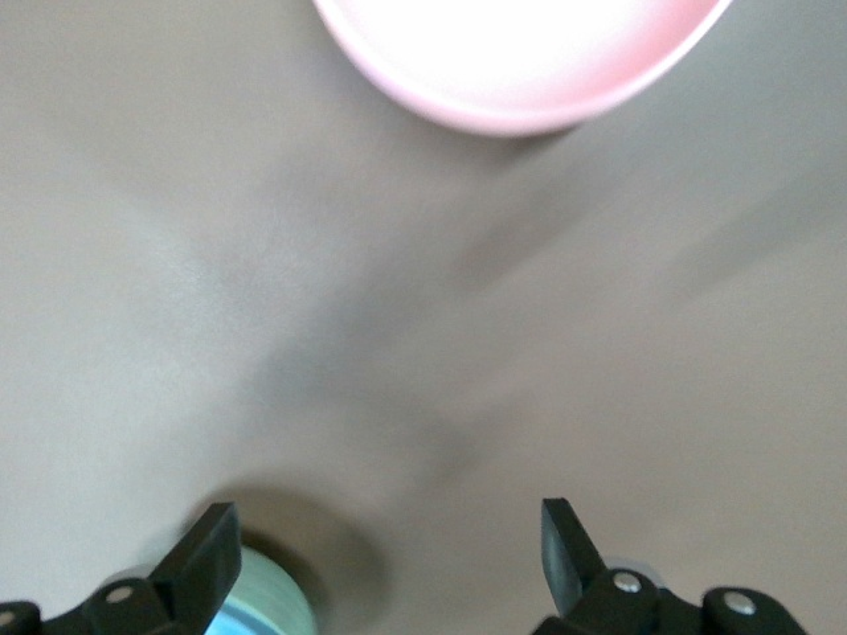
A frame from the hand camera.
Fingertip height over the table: 10.6 centimeters
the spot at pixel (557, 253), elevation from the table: 0.0 centimeters
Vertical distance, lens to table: 23.3 centimeters
